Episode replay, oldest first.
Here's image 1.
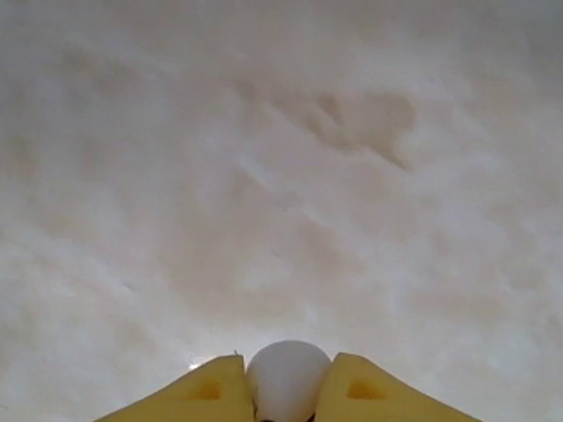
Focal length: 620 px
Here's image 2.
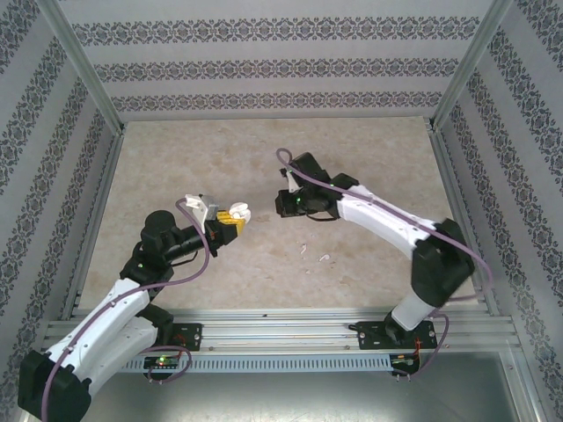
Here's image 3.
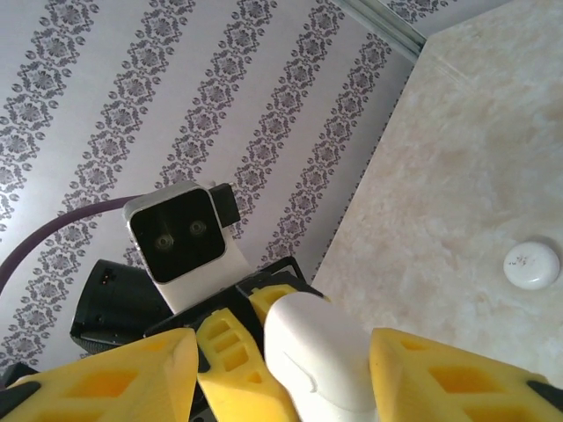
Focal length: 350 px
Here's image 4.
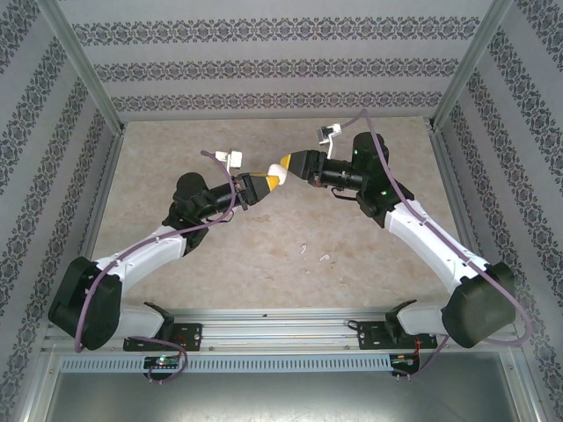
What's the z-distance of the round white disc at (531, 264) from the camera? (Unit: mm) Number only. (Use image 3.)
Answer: 343
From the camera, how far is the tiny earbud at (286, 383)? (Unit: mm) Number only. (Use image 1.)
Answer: 84
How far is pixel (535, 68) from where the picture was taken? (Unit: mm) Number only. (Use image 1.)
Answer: 210
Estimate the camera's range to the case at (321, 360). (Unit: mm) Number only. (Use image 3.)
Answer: 95
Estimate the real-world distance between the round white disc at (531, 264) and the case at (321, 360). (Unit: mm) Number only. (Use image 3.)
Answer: 345
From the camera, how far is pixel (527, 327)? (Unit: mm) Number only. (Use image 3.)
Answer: 342
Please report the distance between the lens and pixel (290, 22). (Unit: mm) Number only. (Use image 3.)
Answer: 697
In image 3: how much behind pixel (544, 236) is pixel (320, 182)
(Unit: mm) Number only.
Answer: 423
